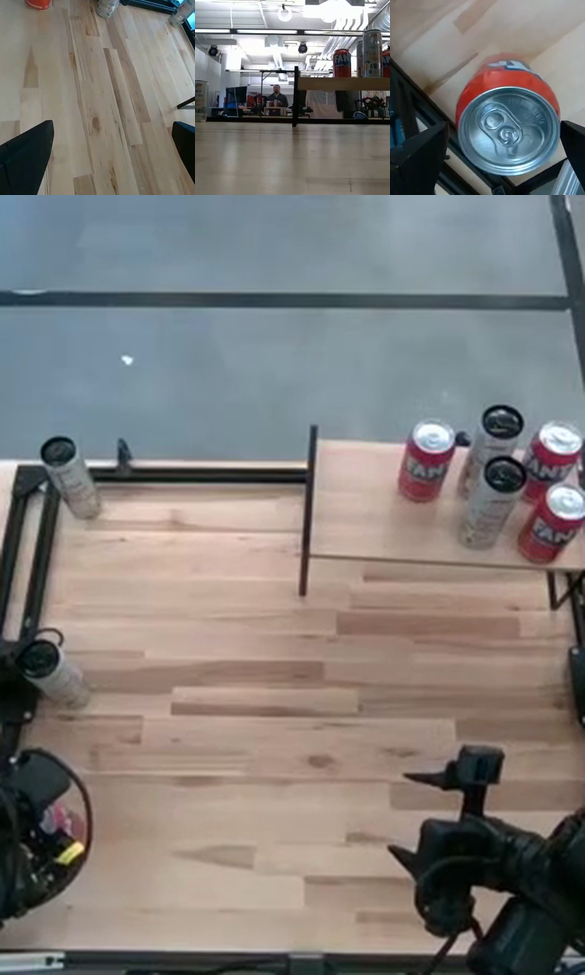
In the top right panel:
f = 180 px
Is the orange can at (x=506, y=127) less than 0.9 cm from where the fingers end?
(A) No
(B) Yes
A
